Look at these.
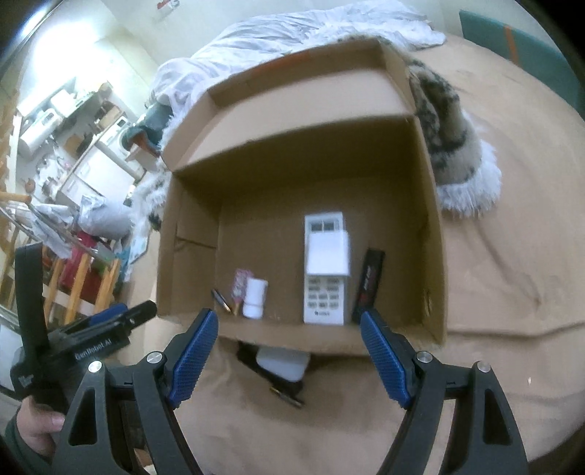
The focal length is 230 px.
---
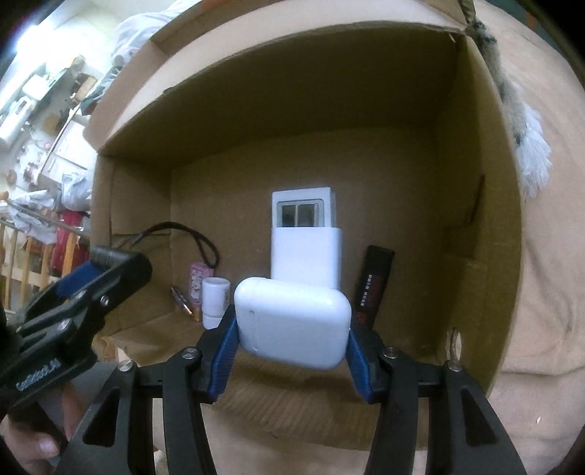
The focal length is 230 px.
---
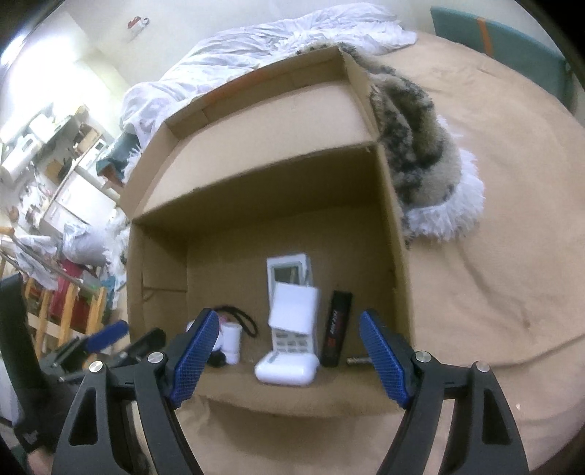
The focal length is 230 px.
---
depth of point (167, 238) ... 280 millimetres
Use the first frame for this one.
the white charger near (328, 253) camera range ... 209 millimetres
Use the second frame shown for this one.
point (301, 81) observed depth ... 95 millimetres
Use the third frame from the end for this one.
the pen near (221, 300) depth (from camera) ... 297 millimetres
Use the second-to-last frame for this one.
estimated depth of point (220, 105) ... 115 millimetres
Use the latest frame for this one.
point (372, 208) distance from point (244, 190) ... 132 millimetres
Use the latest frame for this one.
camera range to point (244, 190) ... 194 millimetres
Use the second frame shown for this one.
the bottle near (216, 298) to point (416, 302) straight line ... 162 millimetres
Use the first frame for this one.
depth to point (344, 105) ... 175 millimetres
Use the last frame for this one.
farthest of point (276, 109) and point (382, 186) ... Point (276, 109)
